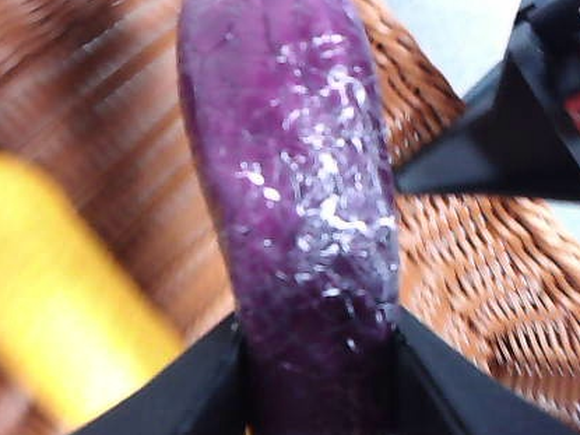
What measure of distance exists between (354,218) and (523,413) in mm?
39

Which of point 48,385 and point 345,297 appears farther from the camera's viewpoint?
point 48,385

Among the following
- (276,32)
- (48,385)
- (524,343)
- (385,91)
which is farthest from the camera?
(524,343)

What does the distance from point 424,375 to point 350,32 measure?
59mm

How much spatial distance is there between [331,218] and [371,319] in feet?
0.068

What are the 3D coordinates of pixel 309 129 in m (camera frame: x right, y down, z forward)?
(0.003, -0.014, 0.102)

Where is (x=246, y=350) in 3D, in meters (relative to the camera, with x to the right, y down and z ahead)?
(-0.008, 0.025, 0.119)

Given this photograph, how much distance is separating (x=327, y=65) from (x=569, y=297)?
0.742 feet

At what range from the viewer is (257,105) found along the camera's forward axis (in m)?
0.101

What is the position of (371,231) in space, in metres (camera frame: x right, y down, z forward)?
(0.014, 0.002, 0.108)

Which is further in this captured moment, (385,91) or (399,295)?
(385,91)

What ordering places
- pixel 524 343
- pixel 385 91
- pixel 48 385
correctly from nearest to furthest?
pixel 48 385 → pixel 385 91 → pixel 524 343

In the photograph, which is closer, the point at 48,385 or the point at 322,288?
the point at 322,288

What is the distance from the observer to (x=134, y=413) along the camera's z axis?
0.325 feet

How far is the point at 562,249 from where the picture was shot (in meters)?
0.275

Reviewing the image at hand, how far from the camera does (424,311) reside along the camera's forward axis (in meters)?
0.337

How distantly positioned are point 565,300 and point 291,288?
220mm

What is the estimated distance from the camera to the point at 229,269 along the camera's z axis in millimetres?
111

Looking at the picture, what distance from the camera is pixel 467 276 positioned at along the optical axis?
313mm

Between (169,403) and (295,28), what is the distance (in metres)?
0.063

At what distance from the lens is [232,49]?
0.333ft

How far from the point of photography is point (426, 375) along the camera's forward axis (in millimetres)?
106

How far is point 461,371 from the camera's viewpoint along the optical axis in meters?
0.107
